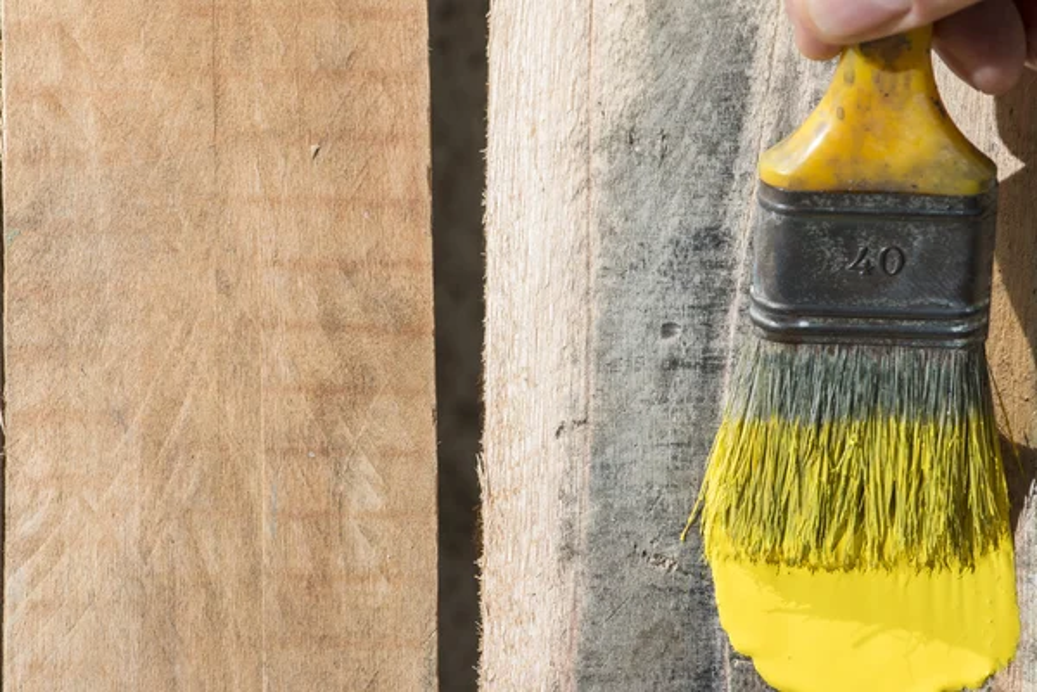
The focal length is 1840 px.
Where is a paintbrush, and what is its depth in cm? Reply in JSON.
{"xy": [863, 341], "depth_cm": 31.6}
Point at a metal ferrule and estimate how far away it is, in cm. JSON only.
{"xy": [873, 267], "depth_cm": 31.0}
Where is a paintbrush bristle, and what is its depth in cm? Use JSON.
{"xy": [856, 461], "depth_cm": 32.1}
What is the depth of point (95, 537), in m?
0.353
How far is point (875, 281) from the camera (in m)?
0.310
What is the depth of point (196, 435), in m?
0.352
